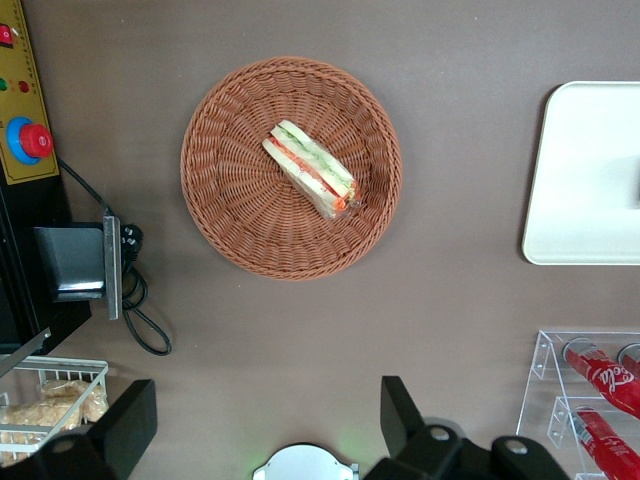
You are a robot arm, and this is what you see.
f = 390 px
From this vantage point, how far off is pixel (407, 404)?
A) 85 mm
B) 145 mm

B

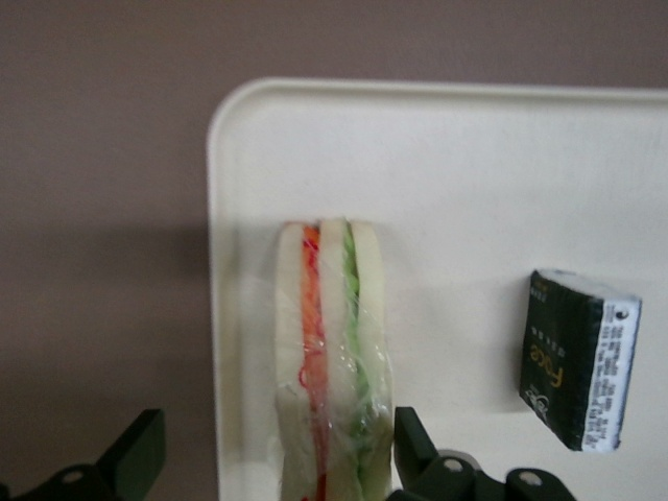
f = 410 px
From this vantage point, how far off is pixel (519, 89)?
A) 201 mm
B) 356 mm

A

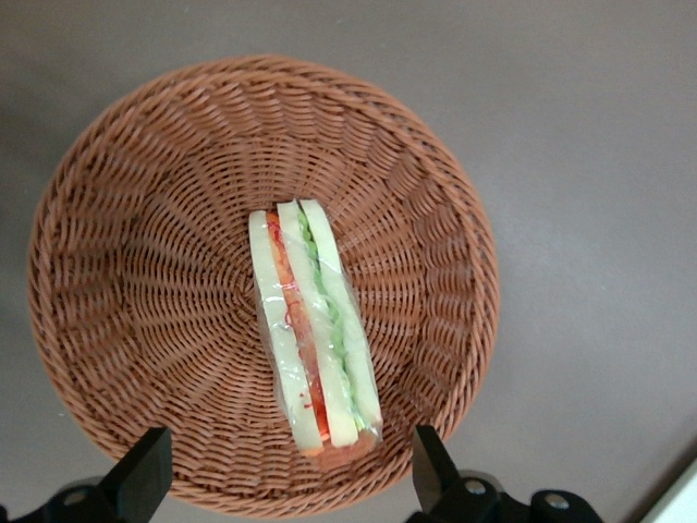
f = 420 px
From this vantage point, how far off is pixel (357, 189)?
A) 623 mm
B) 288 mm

B

